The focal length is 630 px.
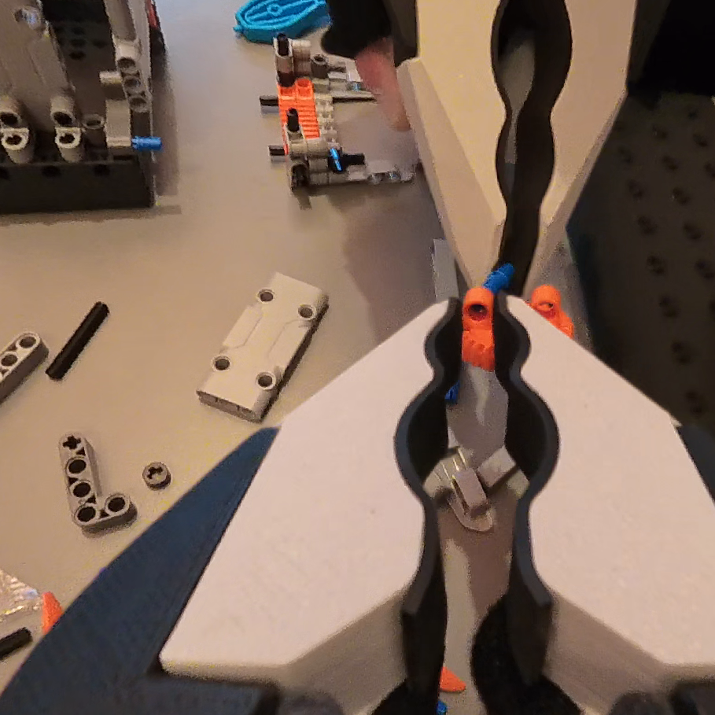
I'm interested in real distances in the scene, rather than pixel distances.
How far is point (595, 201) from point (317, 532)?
0.240 metres

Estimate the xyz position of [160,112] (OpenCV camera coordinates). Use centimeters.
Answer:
(-8.2, -10.8, 30.8)

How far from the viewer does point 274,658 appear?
6.6 cm

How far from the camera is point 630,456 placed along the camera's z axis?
3.25 inches

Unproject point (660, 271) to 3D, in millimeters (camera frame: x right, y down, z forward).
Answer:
(130, -36, 249)

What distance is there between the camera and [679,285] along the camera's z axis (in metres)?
0.246

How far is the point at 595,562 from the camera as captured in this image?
0.069 m

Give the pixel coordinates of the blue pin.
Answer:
(499, 273)

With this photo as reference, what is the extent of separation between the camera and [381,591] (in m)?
0.070

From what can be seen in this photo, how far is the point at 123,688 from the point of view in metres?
0.066

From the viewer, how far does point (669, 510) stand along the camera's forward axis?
0.073 meters

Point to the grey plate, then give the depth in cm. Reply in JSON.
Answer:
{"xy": [262, 345], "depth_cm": 23.9}

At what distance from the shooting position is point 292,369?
0.243 metres
